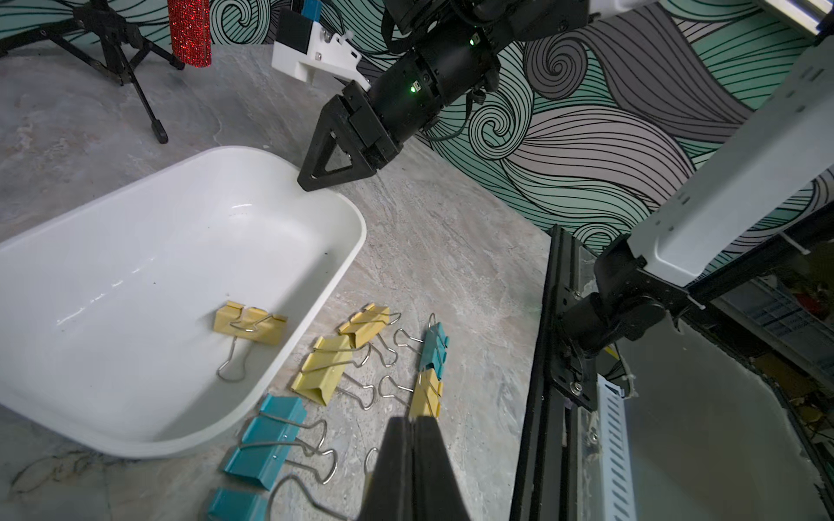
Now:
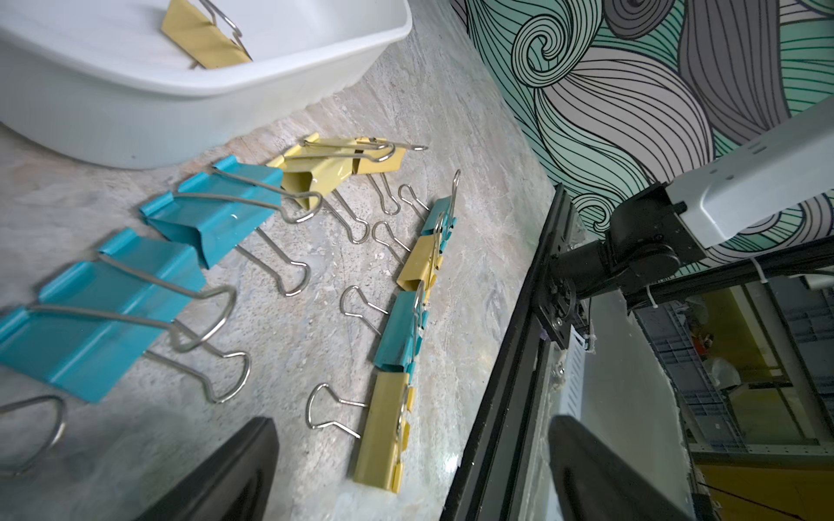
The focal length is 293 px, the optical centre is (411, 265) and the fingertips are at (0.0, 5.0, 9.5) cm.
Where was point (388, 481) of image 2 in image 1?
out of view
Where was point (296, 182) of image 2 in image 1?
[312, 393]
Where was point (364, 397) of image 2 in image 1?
out of view
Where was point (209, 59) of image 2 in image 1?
[244, 332]
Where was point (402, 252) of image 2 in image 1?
[406, 395]
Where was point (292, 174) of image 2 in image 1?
[308, 389]
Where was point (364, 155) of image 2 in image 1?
[357, 339]
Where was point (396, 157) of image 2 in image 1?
[384, 318]
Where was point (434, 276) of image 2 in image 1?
[438, 404]
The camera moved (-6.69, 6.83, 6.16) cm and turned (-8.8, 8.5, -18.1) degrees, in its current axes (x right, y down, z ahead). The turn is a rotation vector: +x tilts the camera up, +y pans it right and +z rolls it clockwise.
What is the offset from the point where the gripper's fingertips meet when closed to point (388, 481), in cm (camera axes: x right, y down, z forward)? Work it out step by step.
In image 1: out of view, so can't triangulate
Depth by eye ~ 13.4 cm
Right of the camera ~ -1.1 cm
Down from the camera ~ 9.3 cm
From the fingertips = (right, down, depth) - fingertips = (-1.1, 9.3, 13.4) - (0.0, 5.0, 9.5) = (-1.1, 4.3, 3.9) cm
Would the fingertips close on that exact spot? no
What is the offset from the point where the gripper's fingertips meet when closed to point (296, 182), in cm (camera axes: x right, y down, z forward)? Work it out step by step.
In image 1: (312, 393)
Lens distortion: small, but non-square pixels can throw off triangulation
Depth by eye ~ 16.2 cm
Right of the camera ~ -6.4 cm
Down from the camera ~ -4.3 cm
From the fingertips = (right, down, depth) - fingertips = (-6.4, -4.3, 16.2) - (0.0, 5.0, 9.5) = (-6.4, -9.3, 6.7) cm
Would the fingertips close on that exact spot? no
